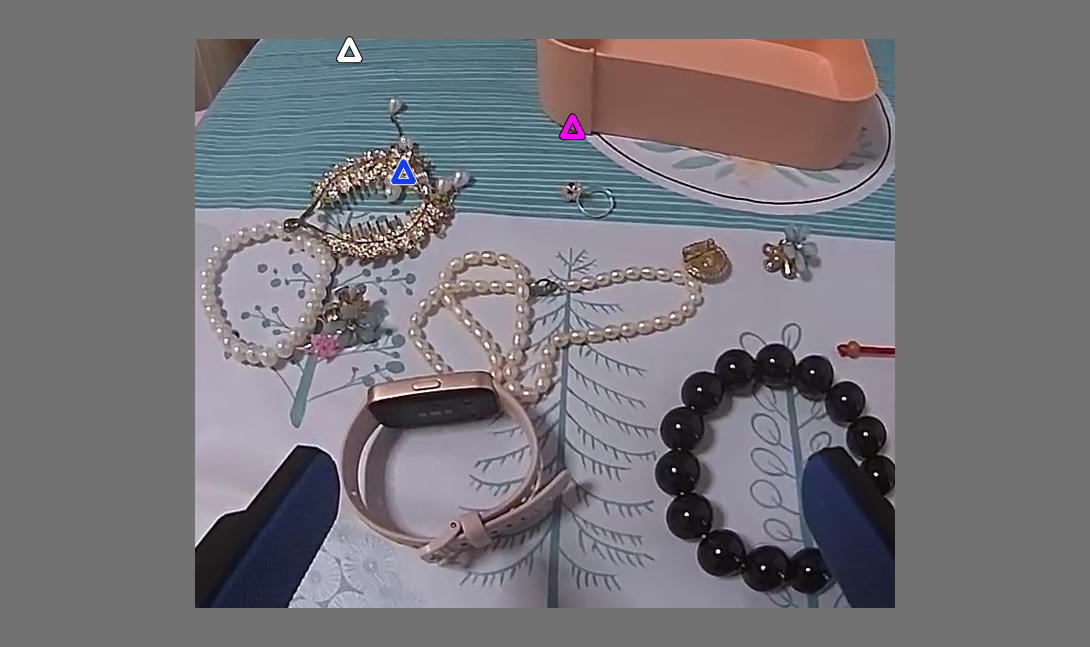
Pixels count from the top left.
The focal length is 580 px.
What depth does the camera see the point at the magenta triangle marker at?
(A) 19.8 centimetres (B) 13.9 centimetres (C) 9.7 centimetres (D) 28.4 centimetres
D
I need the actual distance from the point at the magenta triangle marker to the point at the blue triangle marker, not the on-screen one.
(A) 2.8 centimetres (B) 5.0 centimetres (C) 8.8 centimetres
C
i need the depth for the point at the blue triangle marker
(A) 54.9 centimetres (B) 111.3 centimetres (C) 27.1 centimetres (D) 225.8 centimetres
C
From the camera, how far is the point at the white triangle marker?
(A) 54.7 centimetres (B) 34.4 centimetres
B
